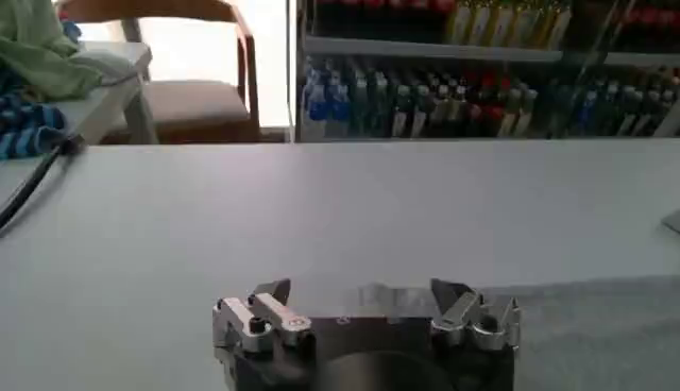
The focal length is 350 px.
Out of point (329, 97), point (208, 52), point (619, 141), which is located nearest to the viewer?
point (619, 141)

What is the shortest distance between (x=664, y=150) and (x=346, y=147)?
0.46m

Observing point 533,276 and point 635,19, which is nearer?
point 533,276

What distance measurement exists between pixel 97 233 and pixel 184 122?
0.88m

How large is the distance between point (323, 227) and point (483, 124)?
117.7 cm

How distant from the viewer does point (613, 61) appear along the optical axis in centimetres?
123.0

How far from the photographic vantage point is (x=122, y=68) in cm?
51.7

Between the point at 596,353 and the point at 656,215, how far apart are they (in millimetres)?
228

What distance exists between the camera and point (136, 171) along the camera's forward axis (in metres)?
0.35

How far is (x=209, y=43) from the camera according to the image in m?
1.52

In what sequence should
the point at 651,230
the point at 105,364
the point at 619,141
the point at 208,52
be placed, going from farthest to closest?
1. the point at 208,52
2. the point at 619,141
3. the point at 651,230
4. the point at 105,364

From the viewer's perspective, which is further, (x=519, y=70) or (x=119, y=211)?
(x=519, y=70)

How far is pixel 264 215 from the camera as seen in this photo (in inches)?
12.53

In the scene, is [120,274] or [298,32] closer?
[120,274]

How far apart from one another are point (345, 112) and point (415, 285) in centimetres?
98.0

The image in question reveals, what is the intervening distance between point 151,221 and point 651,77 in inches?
77.78

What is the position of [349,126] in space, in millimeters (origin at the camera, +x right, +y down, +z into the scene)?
(28, -255, 1227)

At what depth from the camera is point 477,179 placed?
39.6 centimetres

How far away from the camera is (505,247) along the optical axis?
0.31 metres

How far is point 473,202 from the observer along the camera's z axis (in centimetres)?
36.0

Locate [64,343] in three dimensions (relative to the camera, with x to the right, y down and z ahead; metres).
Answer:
(-0.168, 0.087, 0.212)

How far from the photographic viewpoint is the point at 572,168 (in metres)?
0.43

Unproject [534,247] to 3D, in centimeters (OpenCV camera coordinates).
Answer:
(17.6, 4.3, 31.7)
